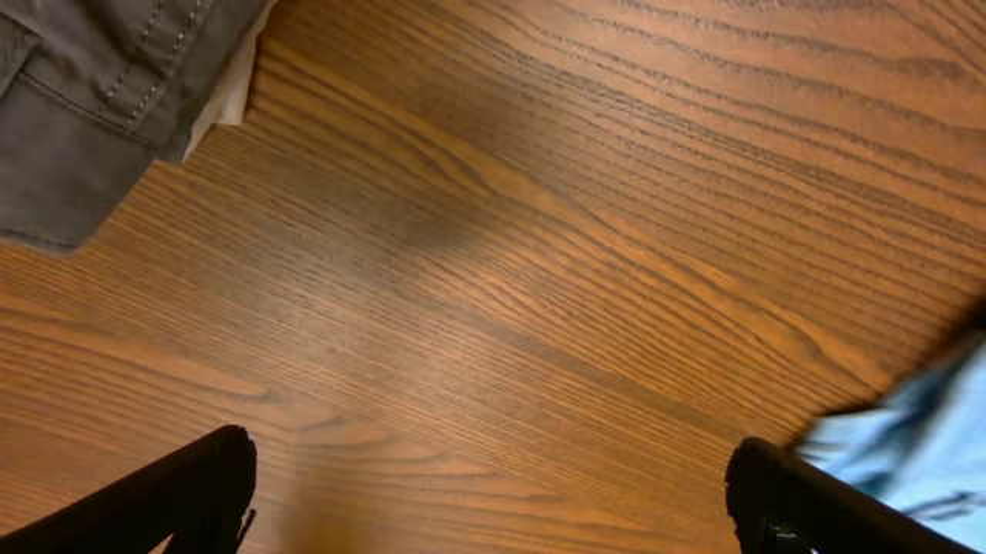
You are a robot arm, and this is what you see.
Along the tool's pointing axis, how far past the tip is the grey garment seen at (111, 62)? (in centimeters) 5.9 cm
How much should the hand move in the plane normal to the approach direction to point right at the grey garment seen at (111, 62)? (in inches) 3.6 in to the left / 2.6 in up
